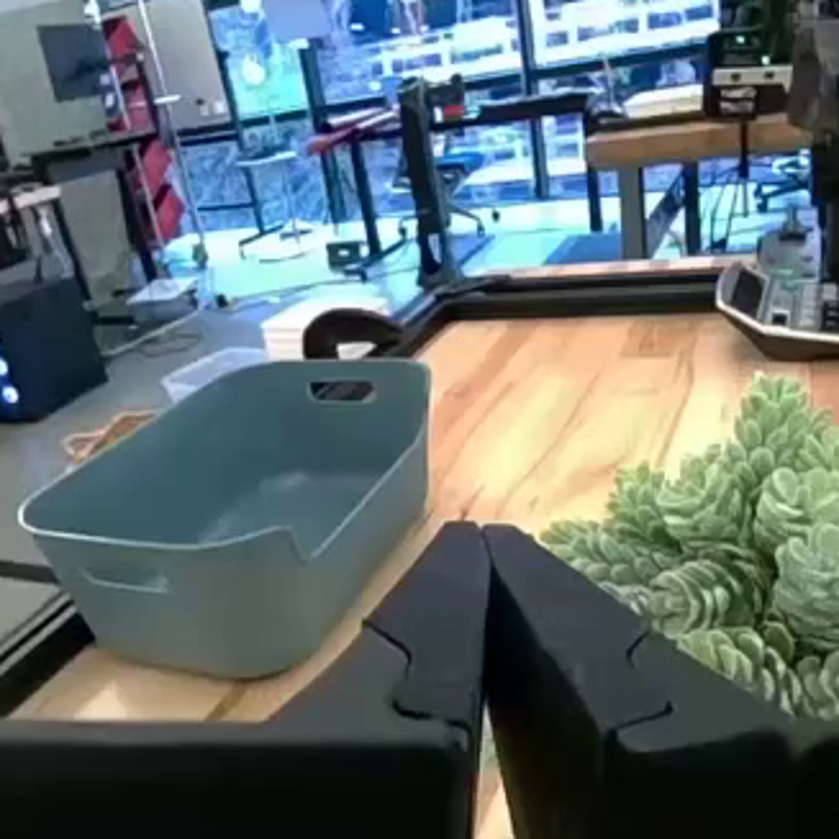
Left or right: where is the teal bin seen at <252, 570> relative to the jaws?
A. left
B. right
A.
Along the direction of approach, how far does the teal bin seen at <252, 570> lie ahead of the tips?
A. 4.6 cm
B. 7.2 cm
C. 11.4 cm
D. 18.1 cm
D.
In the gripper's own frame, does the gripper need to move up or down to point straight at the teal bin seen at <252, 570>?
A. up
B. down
B.
